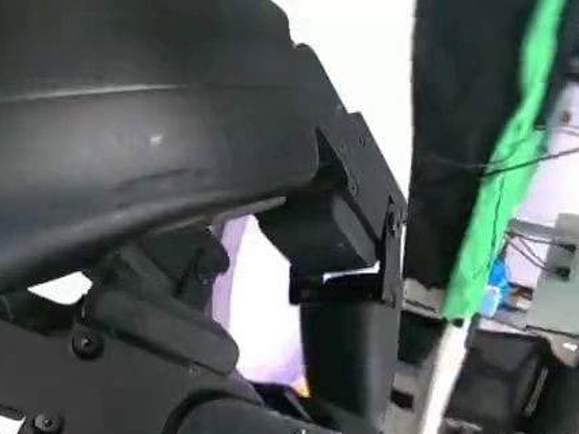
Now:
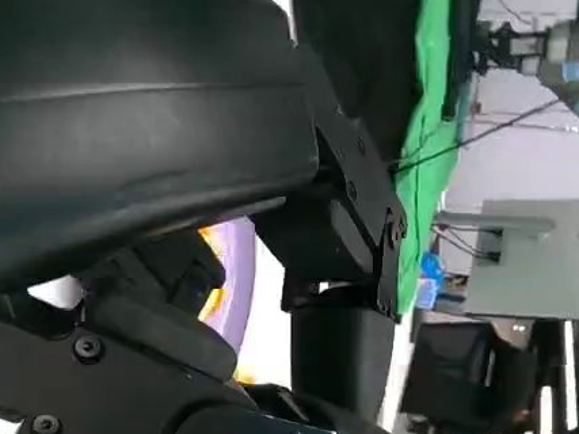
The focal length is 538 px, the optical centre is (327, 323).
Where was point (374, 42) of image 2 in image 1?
[482, 44]
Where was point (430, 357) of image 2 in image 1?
[480, 364]
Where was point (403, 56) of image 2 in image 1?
[509, 60]
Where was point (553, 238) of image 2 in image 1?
out of view
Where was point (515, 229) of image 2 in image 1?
out of view
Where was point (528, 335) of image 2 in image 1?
[578, 355]
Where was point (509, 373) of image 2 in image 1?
[560, 391]
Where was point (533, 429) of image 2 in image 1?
out of view
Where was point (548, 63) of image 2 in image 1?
out of view
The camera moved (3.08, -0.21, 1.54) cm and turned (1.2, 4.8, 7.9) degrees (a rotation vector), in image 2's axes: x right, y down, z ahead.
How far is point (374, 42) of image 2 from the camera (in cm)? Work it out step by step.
In image 1: (482, 44)
Lens distortion: small
Corrected for the turn = (482, 44) rotated by (-1.2, -4.8, -7.9) degrees = (395, 48)
Shift in x = 395 - 374 = 21 px
Pixels from centre = 395 - 327 = 68 px
Depth = (focal length * move right - pixels from centre * move ahead) / shift = (538 * 3.08 - 68 * 1.54) / 21 = (1657.04 - 104.72) / 21 = 1552.32 / 21 = 73.9 cm
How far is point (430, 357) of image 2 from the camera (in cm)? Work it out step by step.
In image 1: (480, 364)
Lens distortion: small
Corrected for the turn = (480, 364) rotated by (-1.2, -4.8, -7.9) degrees = (437, 356)
Shift in x = 437 - 430 = 7 px, too small to triangulate
Estimated depth ~ 213.5 cm
